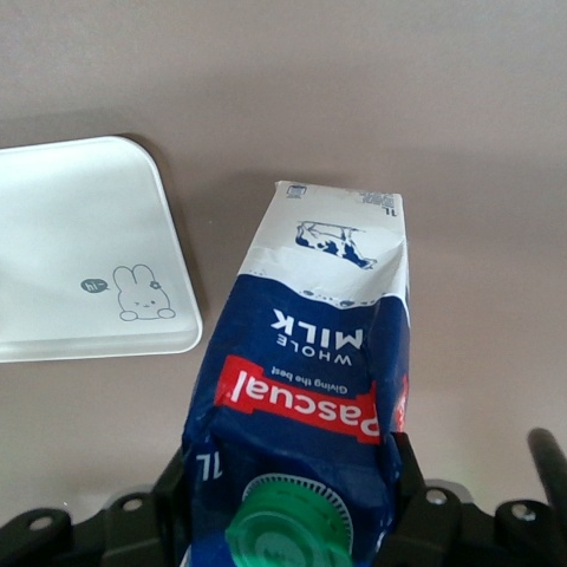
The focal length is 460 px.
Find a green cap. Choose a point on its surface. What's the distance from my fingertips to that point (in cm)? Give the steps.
Where the fingertips would meet: at (296, 451), depth ≈ 16.4 cm
Green cap: at (285, 525), depth ≈ 11.7 cm
Forward = object depth - fingertip depth = 11.7 - 16.4 = -4.7 cm
Right of the fingertips ≈ 0.0 cm
Down from the fingertips ≈ 0.2 cm
Straight-line distance = √(forward² + right² + down²) = √((-4.7)² + 0.0² + 0.2²) = 4.7 cm
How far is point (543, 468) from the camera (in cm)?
12.3
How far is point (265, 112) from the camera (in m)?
0.361
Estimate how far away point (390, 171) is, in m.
0.377
